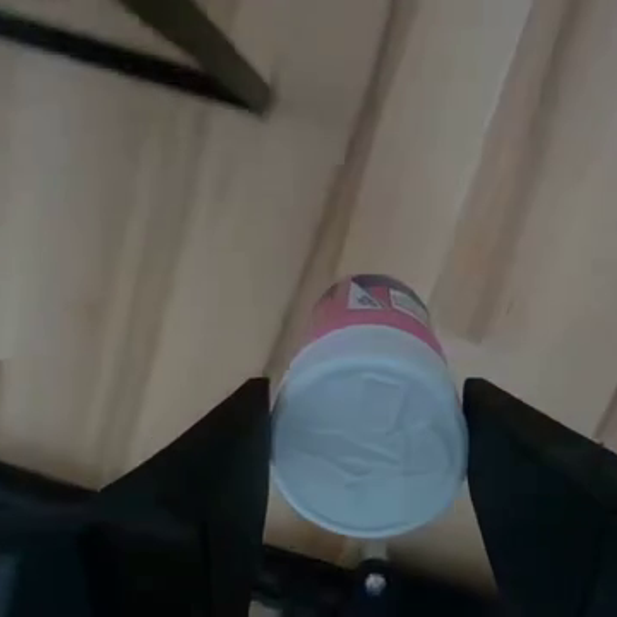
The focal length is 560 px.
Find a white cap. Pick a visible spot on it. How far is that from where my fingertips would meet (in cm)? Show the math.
Where the fingertips would meet: pixel (372, 410), depth ≈ 11.0 cm
White cap: pixel (369, 434), depth ≈ 9.5 cm
Ahead = object depth − fingertip depth = 9.5 − 11.0 = -1.5 cm
Right of the fingertips ≈ -0.2 cm
Down from the fingertips ≈ 0.2 cm
Total distance = √(ahead² + right² + down²) = √((-1.5)² + (-0.2)² + 0.2²) = 1.5 cm
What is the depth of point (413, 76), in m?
0.23
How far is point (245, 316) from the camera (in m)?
0.26
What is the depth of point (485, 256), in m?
0.24
